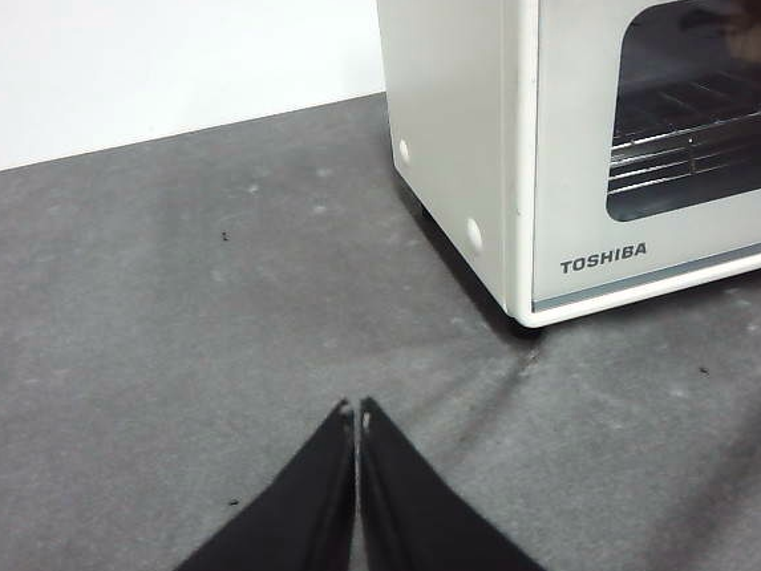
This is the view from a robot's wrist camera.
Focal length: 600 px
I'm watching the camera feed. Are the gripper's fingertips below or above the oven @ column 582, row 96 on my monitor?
Below.
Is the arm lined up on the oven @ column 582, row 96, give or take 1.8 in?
nope
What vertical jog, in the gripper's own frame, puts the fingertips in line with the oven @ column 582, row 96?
2.1 in up.
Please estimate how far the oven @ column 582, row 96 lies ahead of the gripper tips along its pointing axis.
About 4.8 in.
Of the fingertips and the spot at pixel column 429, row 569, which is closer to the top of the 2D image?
The fingertips.
